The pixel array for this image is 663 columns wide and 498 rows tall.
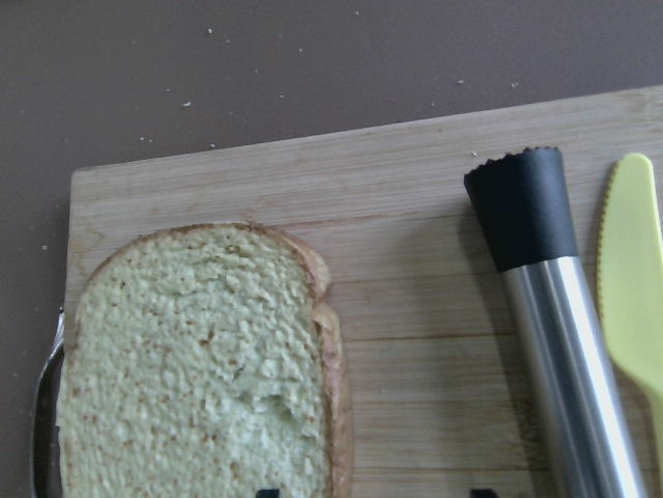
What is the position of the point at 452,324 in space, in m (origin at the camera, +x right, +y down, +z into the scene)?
(0.044, 0.028, 0.177)

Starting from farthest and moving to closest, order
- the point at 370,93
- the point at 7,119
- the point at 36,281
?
the point at 7,119
the point at 36,281
the point at 370,93

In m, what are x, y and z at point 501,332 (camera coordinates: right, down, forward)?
(0.061, 0.031, 0.173)

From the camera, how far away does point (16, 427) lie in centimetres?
22.9

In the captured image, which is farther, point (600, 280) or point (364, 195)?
point (364, 195)

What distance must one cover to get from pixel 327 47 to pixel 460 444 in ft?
0.596

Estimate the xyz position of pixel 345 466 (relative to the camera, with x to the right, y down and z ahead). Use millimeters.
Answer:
(4, 74, 163)

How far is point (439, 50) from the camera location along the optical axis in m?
0.215

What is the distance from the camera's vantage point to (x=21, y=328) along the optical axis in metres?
0.239

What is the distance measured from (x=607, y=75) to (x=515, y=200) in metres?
0.089

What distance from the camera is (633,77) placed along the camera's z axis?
19.3 cm

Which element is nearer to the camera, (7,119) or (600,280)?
(600,280)

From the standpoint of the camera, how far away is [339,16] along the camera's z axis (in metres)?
0.230

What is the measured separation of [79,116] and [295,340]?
0.594 feet

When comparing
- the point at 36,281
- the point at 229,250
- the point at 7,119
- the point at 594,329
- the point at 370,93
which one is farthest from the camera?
the point at 7,119

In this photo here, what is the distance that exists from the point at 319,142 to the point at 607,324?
0.127 meters

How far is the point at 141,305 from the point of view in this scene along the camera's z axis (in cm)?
18.7

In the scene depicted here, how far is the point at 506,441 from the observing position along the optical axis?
16.7 centimetres

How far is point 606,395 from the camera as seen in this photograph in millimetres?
144

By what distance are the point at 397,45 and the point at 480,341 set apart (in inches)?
5.41

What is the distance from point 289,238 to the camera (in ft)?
0.582

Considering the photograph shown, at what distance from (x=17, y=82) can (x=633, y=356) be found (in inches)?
12.84
